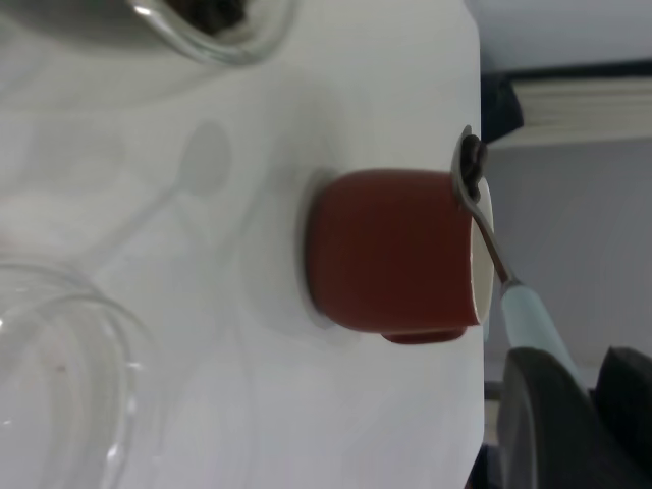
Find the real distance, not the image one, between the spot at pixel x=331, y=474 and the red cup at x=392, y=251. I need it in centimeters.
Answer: 14.7
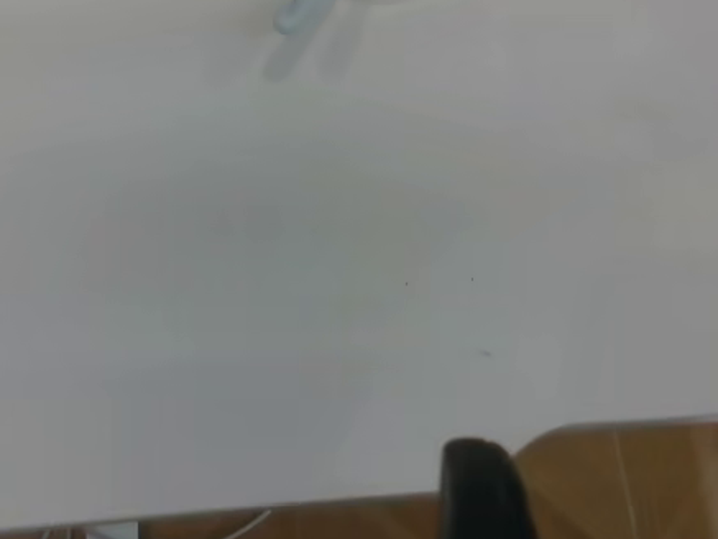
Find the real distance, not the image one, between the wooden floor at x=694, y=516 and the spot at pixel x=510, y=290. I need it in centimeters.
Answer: 92.6
